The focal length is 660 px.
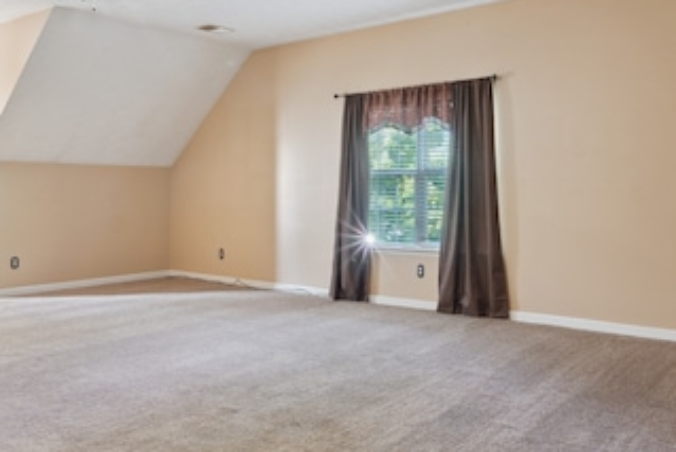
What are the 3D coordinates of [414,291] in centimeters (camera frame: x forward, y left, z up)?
(636, -75, -62)

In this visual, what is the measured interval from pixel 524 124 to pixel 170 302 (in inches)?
151

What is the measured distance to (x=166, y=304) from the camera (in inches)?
261

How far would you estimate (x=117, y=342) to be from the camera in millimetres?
5084

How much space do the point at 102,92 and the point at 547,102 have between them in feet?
15.0

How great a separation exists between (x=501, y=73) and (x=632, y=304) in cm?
221

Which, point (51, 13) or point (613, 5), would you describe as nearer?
point (613, 5)

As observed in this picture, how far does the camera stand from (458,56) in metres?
5.90

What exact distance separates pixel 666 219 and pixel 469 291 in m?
1.74

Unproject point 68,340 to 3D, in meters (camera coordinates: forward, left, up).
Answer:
(5.15, 2.02, -0.85)

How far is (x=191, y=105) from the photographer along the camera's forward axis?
7892 millimetres

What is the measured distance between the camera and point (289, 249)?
24.3 ft

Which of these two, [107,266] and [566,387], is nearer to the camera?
[566,387]

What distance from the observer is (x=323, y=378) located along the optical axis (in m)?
4.09

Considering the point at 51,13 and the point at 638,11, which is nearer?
the point at 638,11

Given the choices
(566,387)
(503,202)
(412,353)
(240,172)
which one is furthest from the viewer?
(240,172)

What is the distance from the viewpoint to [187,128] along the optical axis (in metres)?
8.20

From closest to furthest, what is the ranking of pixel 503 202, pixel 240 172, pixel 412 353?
1. pixel 412 353
2. pixel 503 202
3. pixel 240 172

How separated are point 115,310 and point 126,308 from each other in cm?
12

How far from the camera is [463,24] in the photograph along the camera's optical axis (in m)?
5.86

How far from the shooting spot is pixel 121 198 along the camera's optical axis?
827 cm

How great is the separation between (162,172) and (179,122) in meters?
0.92

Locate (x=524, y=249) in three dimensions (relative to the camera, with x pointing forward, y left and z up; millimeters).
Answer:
(5612, -1613, -193)
